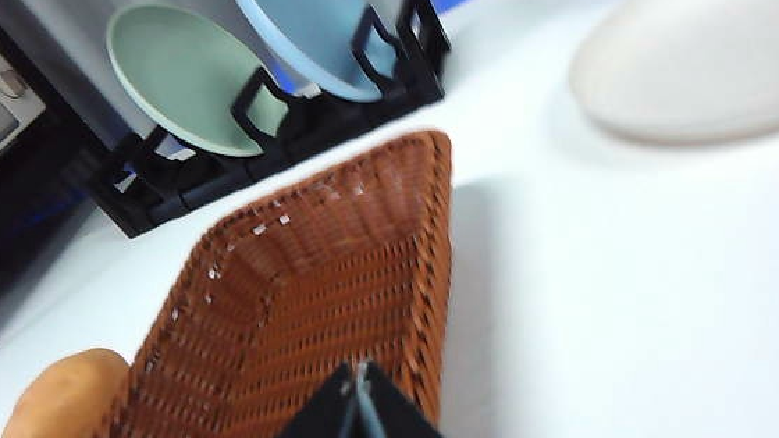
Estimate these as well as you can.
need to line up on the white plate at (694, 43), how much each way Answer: Right by 8.7 inches, up by 2.1 inches.
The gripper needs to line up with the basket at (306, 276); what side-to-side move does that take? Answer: Left by 1.4 inches.
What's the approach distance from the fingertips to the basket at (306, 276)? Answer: 11.8 inches.
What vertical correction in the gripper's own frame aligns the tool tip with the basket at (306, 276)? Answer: Down by 3.9 inches.
